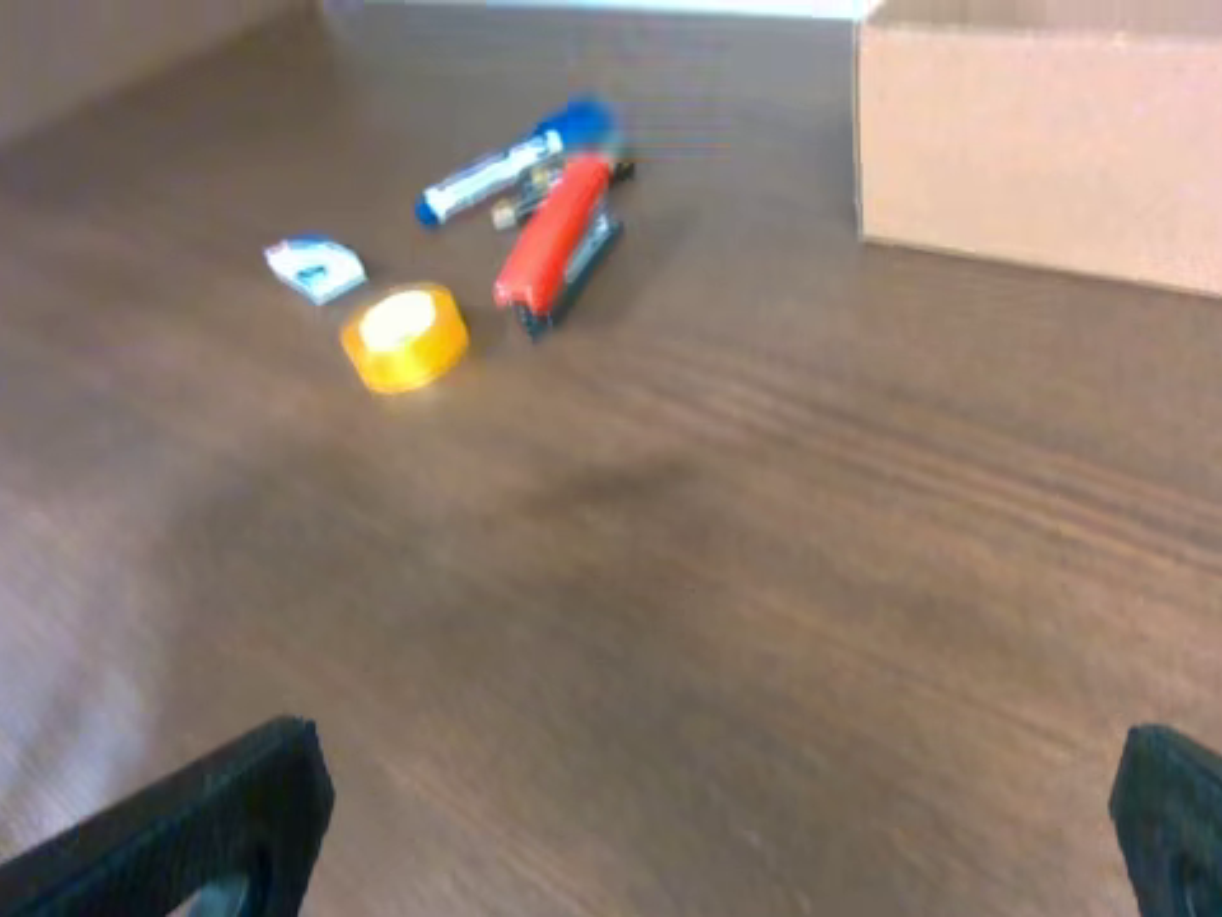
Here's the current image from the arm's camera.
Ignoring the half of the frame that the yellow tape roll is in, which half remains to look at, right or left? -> Right
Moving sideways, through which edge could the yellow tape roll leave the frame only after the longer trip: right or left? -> Right
